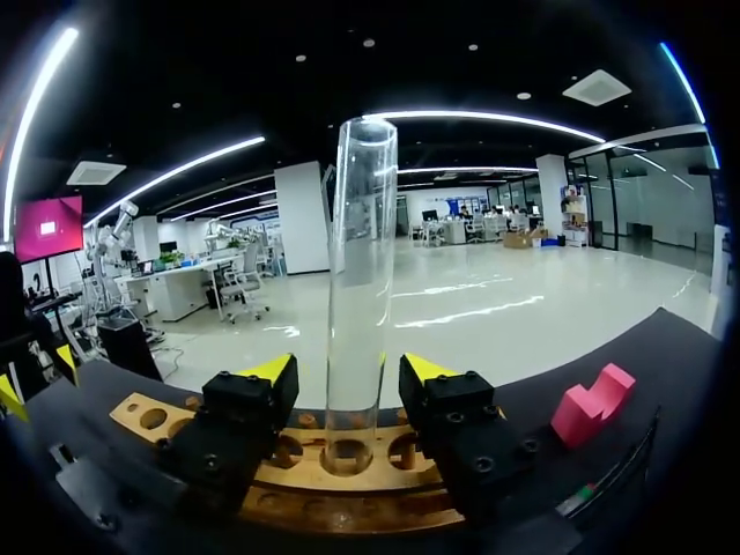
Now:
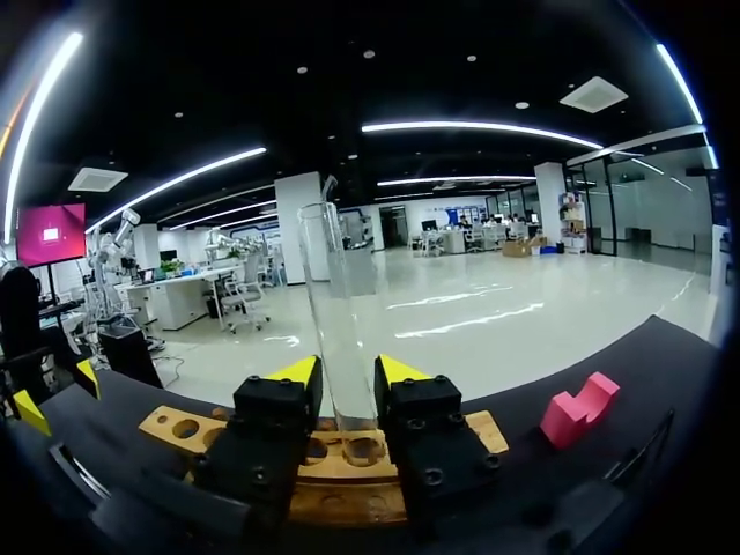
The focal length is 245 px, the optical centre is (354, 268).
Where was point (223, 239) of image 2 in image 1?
[223, 230]
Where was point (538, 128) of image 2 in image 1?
[540, 120]
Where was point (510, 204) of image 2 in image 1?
[511, 195]
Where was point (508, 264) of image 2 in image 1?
[509, 255]
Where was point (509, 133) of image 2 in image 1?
[511, 124]
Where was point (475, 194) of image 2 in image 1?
[476, 185]
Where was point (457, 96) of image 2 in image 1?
[458, 86]
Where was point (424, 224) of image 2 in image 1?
[425, 214]
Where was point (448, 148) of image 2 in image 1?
[449, 138]
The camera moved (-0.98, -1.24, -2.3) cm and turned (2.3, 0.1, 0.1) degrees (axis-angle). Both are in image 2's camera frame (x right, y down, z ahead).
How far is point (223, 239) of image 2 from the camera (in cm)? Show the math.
Same point in image 1: (223, 230)
Lens distortion: too large to triangulate
Depth: about 412.9 cm
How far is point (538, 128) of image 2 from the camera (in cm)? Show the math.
Same point in image 1: (540, 120)
Lens distortion: too large to triangulate
Depth: about 273.3 cm
